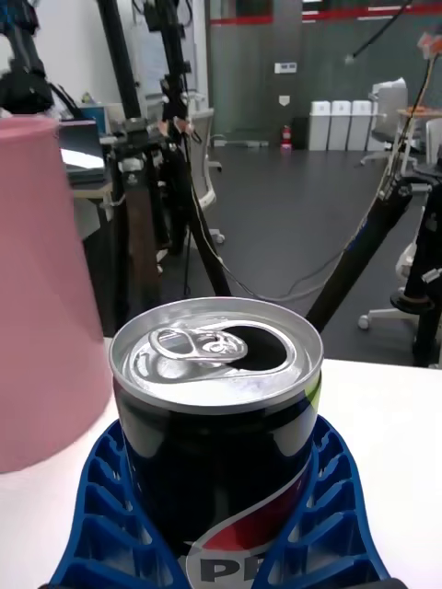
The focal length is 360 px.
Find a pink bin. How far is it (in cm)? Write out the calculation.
Position in the image: (54, 373)
Opposite edges: (55, 121), (55, 452)
Span in pixels = 452 - 121 = 331 px
True span ~ 23.3 cm
Depth = focal length * true span / span in pixels = 360 * 23.3 / 331 = 25.3 cm
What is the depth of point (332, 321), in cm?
186.9
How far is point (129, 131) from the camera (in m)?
0.659
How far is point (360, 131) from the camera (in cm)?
561.1
